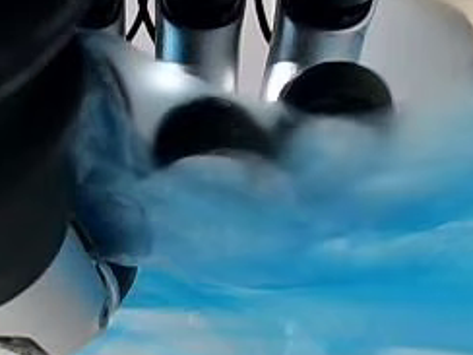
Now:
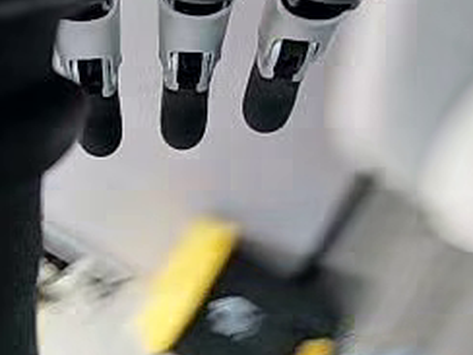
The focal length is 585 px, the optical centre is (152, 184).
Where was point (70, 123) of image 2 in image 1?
on the gripper
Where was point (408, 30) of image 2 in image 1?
hidden
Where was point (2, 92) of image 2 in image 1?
on the gripper
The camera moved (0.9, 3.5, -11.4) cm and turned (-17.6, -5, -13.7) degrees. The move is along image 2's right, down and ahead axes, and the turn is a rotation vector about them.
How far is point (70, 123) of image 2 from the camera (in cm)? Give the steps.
Same point in image 1: it moves with the camera, so can't triangulate
Estimated depth ~ 6.6 cm
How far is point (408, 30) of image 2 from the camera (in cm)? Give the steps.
Same point in image 1: hidden, so can't triangulate
Estimated depth ~ 74.9 cm
